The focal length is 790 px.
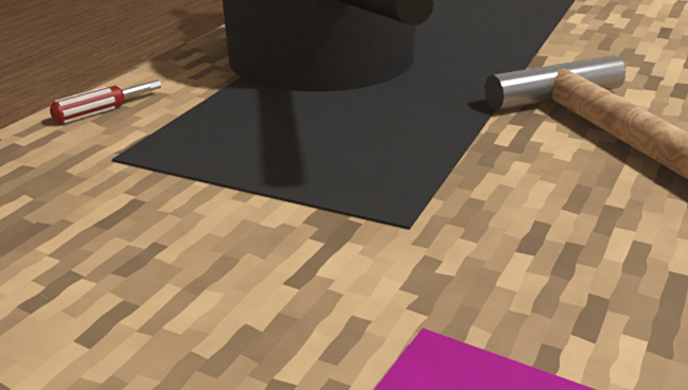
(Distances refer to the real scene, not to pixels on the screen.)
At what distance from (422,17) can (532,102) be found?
0.189m

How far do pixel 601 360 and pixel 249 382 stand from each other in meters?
0.157

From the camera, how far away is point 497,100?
0.589 meters

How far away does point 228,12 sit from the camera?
25.35 inches

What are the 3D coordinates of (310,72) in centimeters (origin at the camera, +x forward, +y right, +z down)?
(62.3, -2.7, -9.7)

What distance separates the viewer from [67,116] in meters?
0.579

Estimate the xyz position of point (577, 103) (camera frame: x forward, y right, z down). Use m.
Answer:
(0.571, 0.168, -0.066)

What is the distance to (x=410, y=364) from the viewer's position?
0.340 m

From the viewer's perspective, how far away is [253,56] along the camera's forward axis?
2.086 ft

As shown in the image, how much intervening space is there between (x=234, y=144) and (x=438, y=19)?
1.103ft

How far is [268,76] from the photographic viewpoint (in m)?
0.636

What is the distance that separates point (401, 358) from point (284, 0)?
34.2 centimetres

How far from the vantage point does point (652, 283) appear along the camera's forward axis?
1.332 ft

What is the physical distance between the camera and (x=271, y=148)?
1.774ft

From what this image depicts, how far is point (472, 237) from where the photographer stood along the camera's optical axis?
1.458ft

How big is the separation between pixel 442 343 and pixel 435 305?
0.134 feet

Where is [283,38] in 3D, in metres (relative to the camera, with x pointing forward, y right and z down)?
(0.613, -0.047, -0.122)
